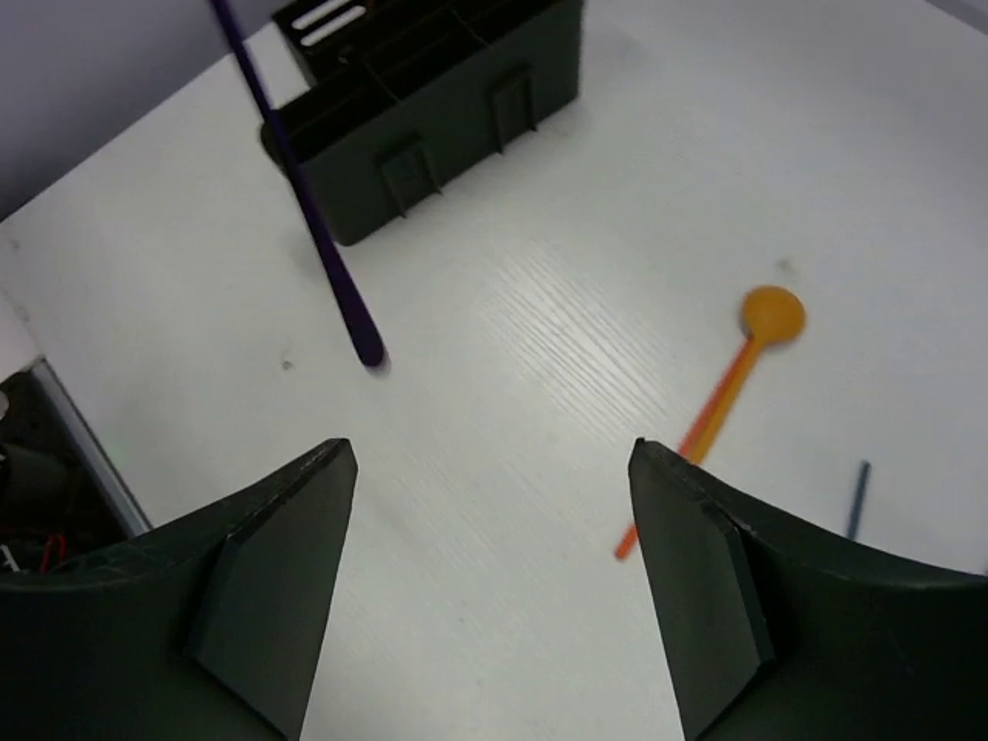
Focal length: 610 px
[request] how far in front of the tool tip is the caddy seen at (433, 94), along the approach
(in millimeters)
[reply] 299 millimeters.
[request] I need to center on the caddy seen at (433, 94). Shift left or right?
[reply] Left.
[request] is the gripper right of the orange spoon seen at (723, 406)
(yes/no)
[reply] No.
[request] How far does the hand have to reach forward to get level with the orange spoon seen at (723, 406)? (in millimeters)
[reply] 153 millimeters.
